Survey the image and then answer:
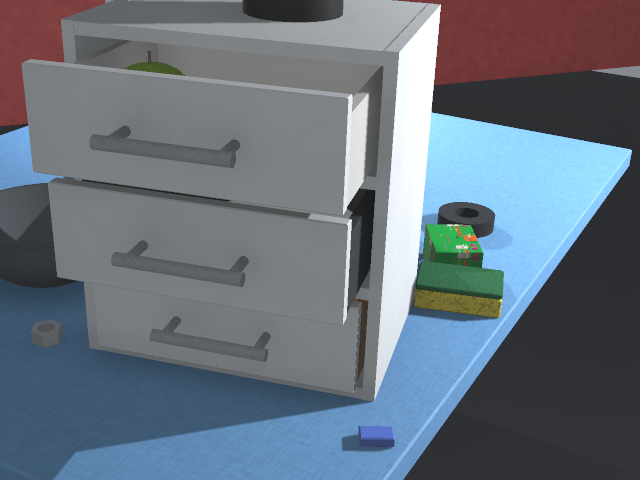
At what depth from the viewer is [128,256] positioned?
2.236ft

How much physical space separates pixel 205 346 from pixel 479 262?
0.363m

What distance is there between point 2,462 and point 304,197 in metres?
0.321

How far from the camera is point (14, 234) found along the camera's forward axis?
1.028m

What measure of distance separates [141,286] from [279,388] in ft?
0.543

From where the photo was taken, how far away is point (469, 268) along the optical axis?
0.978m

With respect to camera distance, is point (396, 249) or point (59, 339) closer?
point (396, 249)

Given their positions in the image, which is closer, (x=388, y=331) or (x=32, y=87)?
(x=32, y=87)

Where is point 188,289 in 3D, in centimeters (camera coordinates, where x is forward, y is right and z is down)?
(71.8, -10.5, 3.9)

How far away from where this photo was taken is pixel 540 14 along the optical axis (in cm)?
490.3

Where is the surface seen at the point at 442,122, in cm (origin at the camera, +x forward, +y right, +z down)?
(154.3, 21.0, -20.1)

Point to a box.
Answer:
(452, 245)

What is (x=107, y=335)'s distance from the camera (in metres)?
0.833

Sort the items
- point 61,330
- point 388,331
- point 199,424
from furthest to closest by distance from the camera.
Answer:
point 61,330 → point 388,331 → point 199,424

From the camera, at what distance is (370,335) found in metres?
0.770

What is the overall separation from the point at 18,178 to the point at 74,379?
520mm

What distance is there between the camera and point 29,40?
385.0 cm

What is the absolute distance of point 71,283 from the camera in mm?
976
